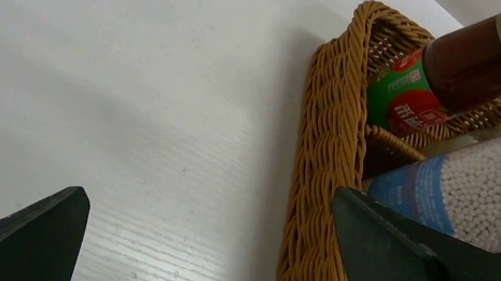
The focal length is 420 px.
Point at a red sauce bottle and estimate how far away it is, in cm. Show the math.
Location: (468, 68)
Edge pixels: (460, 29), (490, 100)
Span in pixels = √((490 - 460)² + (100 - 29)²) = 77 px
True span ≈ 4.7 cm
Distance = focal length × true span / span in pixels = 420 × 4.7 / 77 = 25.6 cm
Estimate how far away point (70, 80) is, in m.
0.24
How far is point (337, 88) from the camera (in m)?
0.29
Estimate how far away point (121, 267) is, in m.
0.22
